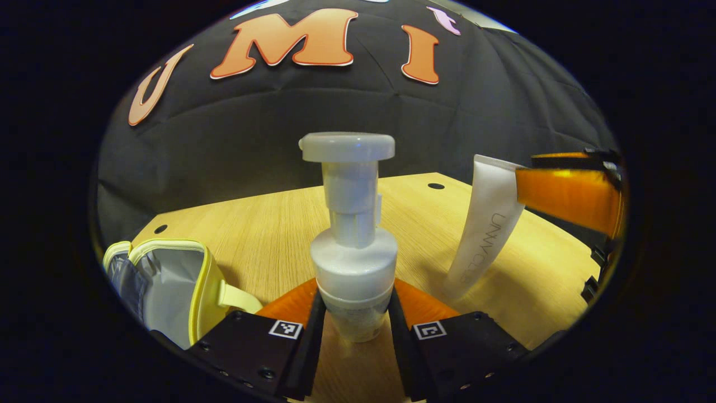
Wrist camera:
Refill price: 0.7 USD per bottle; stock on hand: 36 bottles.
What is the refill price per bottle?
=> 0.7 USD
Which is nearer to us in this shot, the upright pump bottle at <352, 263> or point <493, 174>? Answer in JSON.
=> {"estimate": "upright pump bottle at <352, 263>"}
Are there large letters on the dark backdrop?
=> Yes, there are
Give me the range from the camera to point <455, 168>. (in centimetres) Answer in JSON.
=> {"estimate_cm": 74.9}
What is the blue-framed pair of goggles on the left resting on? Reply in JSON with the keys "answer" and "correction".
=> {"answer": "a light wooden table", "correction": "the frame is yellow, not blue"}
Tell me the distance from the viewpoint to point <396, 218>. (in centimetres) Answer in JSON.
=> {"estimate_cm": 35.5}
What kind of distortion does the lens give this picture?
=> Fisheye, with dark rounded edges
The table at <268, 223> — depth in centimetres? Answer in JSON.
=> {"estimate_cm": 35.1}
